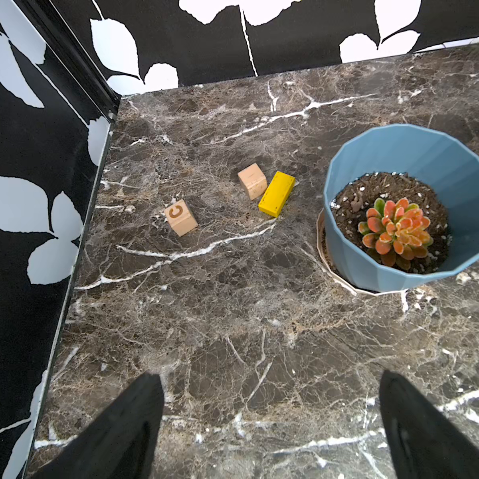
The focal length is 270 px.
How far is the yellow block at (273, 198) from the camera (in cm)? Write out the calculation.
Real size ≈ 5.9 cm
Edges: (266, 213), (287, 174)
Apparent size = √((287 - 266)² + (213 - 174)²) = 44 px
Distance from the camera = focal length · real size / apparent size = 270 · 5.9 / 44 = 36.2 cm
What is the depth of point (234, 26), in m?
0.44
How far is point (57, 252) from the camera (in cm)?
40.2
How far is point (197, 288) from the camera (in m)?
0.34
